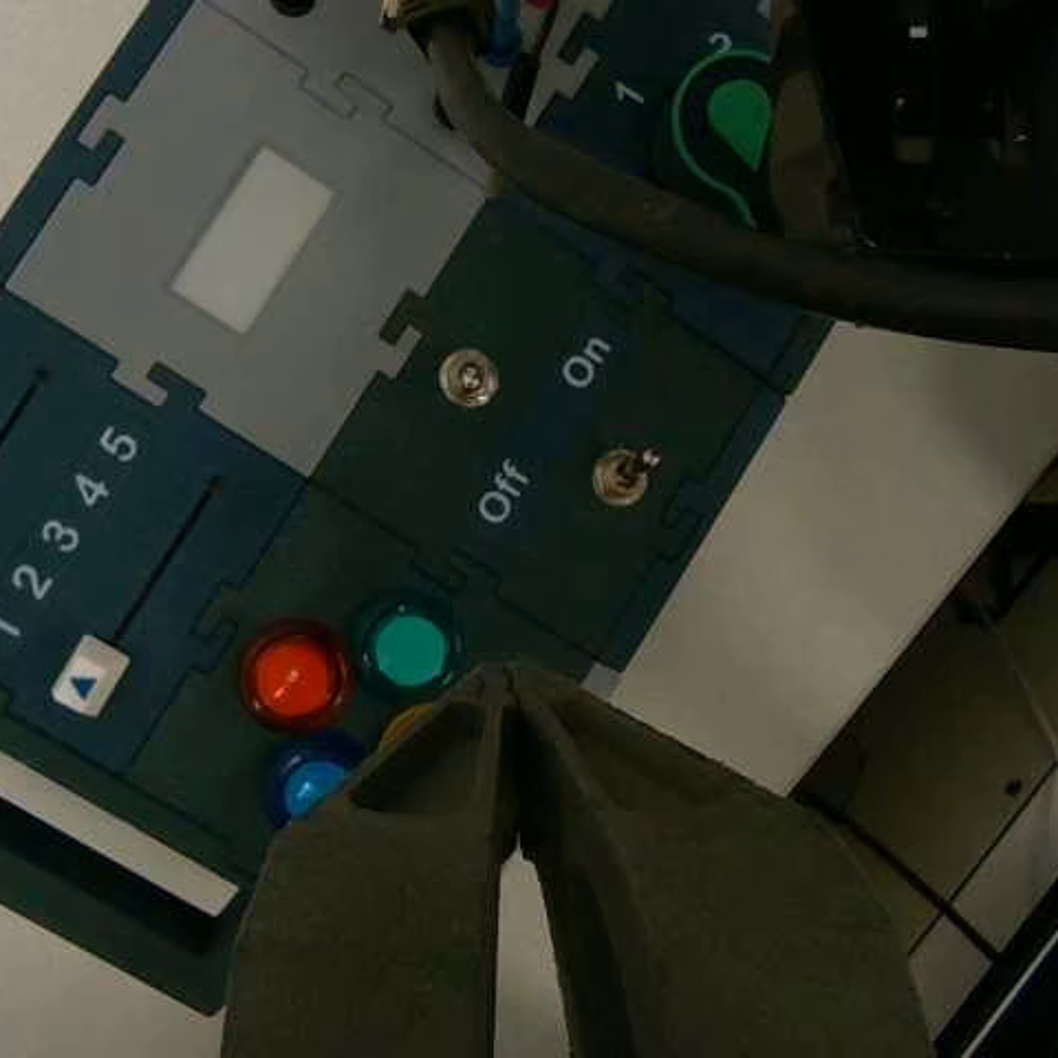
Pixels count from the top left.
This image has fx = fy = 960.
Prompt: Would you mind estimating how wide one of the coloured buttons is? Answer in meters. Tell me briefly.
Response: Something like 0.031 m.

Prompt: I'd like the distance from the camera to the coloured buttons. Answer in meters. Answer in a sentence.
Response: I'd say 0.265 m.

